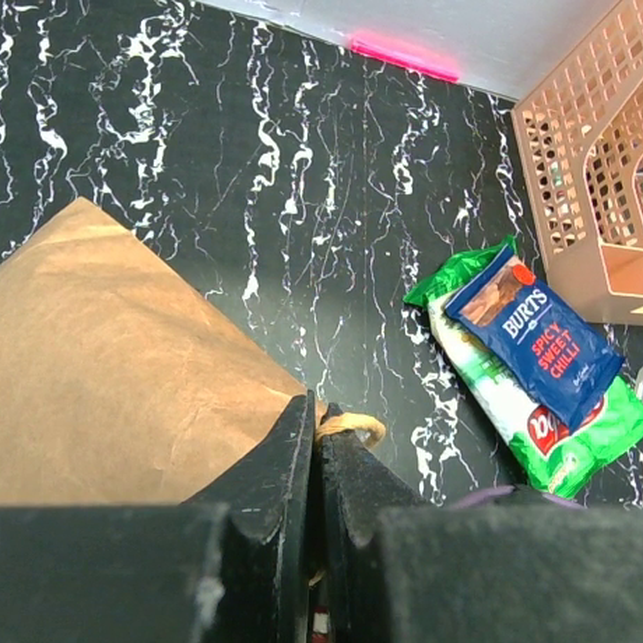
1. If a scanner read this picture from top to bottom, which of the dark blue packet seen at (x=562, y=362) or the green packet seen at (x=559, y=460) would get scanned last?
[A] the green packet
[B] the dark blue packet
[A] the green packet
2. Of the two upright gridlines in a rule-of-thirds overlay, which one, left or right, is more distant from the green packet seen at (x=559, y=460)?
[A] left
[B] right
[A] left
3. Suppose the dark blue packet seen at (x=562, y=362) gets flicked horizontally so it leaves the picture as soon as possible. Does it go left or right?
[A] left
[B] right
[B] right
